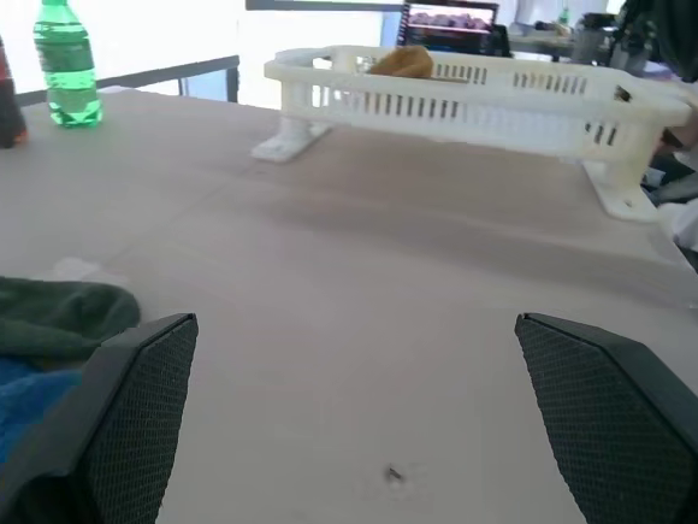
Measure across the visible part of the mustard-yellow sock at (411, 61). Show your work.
True span ~ 5.8 cm
Edges: (379, 59), (432, 63)
Span in the image = sqrt((432 - 379)**2 + (63 - 59)**2) = 53 px
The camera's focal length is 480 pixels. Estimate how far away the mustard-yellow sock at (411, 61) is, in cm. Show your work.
Distance from the camera = focal length * true span / span in the image = 480 * 5.8 / 53 = 52.5 cm
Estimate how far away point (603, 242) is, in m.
0.379
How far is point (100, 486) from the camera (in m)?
0.060
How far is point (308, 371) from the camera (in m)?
0.235
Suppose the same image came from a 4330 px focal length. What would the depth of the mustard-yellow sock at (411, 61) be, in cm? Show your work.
Distance from the camera = focal length * true span / span in the image = 4330 * 5.8 / 53 = 473.8 cm
